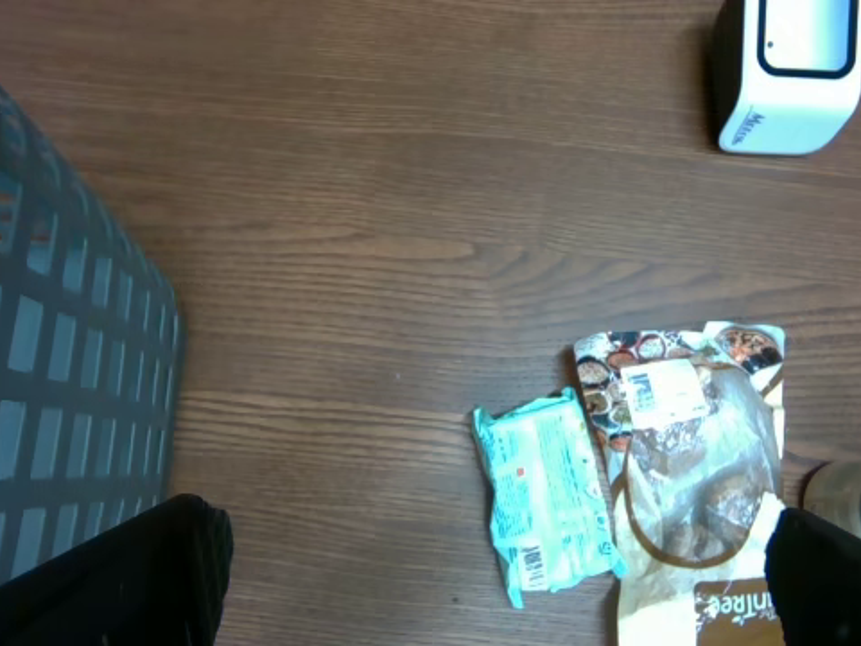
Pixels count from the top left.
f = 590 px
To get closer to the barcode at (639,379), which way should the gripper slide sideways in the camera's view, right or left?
Right
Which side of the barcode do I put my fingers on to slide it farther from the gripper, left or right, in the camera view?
Left
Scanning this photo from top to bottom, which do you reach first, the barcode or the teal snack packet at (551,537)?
The barcode
